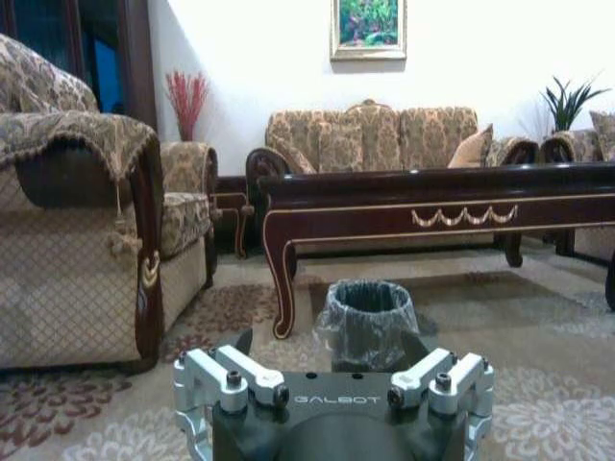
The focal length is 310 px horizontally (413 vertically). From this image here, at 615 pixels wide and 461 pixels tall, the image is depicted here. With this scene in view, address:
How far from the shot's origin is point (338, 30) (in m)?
3.062

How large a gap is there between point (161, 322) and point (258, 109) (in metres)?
2.255

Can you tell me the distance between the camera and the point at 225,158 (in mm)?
3132

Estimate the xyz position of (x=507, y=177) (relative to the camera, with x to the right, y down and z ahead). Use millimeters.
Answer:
(781, -156, 1222)

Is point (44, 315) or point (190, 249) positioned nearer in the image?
point (44, 315)

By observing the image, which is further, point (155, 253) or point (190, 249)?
point (190, 249)

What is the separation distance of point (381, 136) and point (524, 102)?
161.0 centimetres

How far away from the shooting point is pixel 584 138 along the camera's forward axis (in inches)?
81.03

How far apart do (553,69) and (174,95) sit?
3768 millimetres

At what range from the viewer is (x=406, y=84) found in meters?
3.141

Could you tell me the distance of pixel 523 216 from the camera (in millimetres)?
1262

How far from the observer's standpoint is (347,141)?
274.0 cm

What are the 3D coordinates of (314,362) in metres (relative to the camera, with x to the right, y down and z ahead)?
(0.014, 0.351, 1.092)

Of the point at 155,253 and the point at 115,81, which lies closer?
the point at 155,253

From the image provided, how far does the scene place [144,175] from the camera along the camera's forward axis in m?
1.038

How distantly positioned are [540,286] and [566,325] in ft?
1.417

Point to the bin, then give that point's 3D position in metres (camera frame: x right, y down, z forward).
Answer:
(367,323), at (0.134, 0.164, 0.730)

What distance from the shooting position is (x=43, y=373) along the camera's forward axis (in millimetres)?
1088

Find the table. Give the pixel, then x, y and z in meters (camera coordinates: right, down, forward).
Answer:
(432, 206), at (0.490, -0.070, 1.244)
